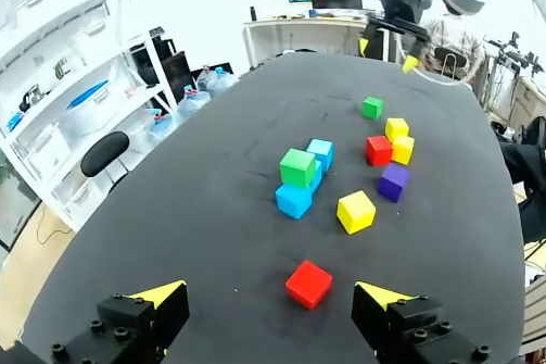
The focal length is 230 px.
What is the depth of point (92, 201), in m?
1.180
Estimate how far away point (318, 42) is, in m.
2.551
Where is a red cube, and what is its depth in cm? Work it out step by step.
Location: (309, 284)
Endpoints: (296, 300), (321, 268)
Span in the image = sqrt((321 - 296)**2 + (300 - 268)**2) = 41 px
Real span ~ 3.5 cm
Depth = focal length * real span / span in the image = 230 * 3.5 / 41 = 19.6 cm
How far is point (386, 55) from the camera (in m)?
1.783
